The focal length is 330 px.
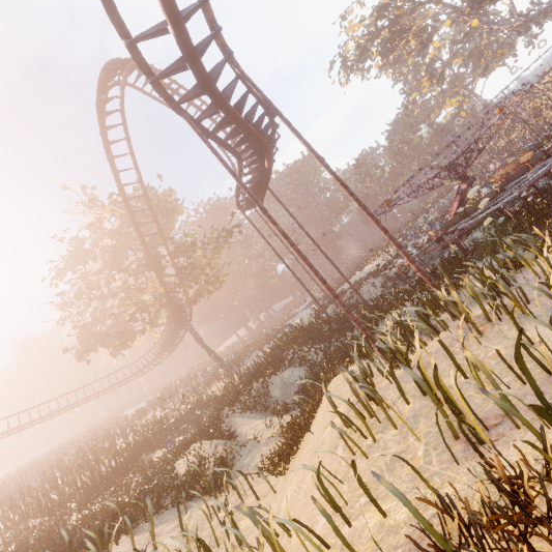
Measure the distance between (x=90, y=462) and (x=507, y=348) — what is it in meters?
20.3

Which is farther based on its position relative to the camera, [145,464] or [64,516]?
[145,464]

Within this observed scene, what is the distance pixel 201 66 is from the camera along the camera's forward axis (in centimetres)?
779

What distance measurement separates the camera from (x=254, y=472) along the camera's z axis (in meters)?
10.2

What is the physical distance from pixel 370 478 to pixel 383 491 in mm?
455

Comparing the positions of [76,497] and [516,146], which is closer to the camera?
[76,497]

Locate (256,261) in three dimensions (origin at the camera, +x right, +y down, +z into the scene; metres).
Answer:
(-4.74, -3.62, 76.44)

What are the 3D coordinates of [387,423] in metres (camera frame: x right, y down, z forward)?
(1.91, 2.51, 5.97)

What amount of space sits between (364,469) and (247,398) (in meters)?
10.6

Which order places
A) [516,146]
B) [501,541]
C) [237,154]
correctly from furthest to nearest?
[516,146]
[237,154]
[501,541]

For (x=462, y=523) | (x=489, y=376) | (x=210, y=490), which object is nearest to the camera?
(x=462, y=523)

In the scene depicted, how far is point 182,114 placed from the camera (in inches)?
378

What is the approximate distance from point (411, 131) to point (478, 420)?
7335 centimetres

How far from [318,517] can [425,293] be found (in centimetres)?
851

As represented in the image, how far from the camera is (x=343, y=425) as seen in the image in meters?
6.95

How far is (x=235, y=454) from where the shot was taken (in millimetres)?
11792

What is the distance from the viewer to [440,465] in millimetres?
4272

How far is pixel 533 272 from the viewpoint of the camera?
7994 mm

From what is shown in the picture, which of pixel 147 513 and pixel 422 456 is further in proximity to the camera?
pixel 147 513

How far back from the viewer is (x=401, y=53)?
41.9 metres

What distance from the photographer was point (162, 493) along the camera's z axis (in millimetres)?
10348

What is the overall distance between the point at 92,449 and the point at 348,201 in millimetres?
65149

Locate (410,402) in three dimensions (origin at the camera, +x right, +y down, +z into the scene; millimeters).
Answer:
(2363, 2206, 6113)
